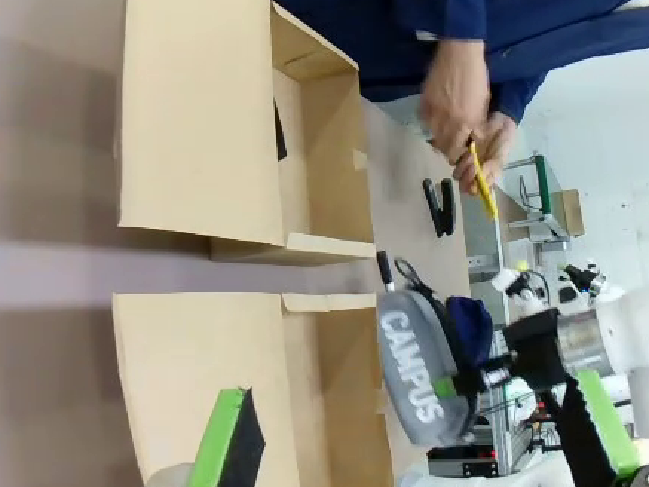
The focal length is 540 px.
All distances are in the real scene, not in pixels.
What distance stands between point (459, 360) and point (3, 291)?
0.537 meters

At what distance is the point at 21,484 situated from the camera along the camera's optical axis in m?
0.298

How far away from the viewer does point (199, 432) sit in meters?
0.310

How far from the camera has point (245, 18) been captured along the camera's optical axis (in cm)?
44.1

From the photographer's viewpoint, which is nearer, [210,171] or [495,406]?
[210,171]

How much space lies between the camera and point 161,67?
1.107ft

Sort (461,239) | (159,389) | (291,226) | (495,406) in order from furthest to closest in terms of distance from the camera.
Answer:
1. (495,406)
2. (461,239)
3. (291,226)
4. (159,389)

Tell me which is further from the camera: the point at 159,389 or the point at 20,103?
the point at 20,103

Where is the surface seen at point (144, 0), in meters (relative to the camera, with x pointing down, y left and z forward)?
(-0.162, 0.124, 0.325)

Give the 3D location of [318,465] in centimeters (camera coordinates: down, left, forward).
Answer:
(25.9, 1.1, 59.5)

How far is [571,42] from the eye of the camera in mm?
729

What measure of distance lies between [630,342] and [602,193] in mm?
3335

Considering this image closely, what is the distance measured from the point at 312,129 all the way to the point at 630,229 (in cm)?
332.4

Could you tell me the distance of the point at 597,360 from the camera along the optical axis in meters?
0.538

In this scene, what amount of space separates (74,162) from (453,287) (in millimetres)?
870

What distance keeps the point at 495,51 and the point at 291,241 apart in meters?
0.508

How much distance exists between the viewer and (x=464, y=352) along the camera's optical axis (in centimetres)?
67.2

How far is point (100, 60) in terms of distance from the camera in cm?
40.9

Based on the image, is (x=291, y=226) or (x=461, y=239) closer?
(x=291, y=226)

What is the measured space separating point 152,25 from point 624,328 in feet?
1.775

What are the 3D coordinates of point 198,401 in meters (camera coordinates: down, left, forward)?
(0.096, 0.079, 0.316)

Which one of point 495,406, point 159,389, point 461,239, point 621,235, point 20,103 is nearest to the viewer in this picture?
point 159,389

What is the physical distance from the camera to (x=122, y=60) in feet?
0.999
